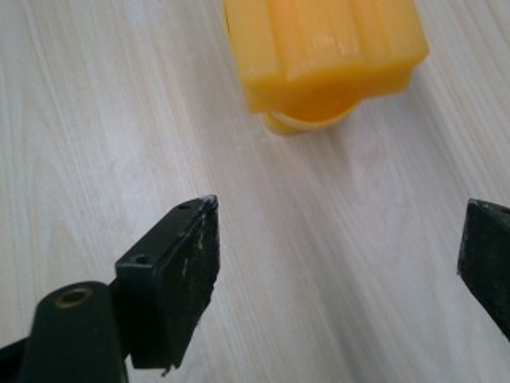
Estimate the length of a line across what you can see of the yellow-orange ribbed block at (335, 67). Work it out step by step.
Physical size ≈ 6.4 cm
Edge pixels: (238, 67), (411, 67)
Size in pixels = 411 - 238 = 173 px
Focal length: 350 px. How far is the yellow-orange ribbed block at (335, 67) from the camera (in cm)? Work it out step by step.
Depth = focal length * physical size / size in pixels = 350 * 6.4 / 173 = 12.9 cm
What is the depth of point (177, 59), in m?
0.219
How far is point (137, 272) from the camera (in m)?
0.063
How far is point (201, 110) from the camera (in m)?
0.210
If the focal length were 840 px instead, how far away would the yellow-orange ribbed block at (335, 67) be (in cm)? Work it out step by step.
Depth = focal length * physical size / size in pixels = 840 * 6.4 / 173 = 31.1 cm
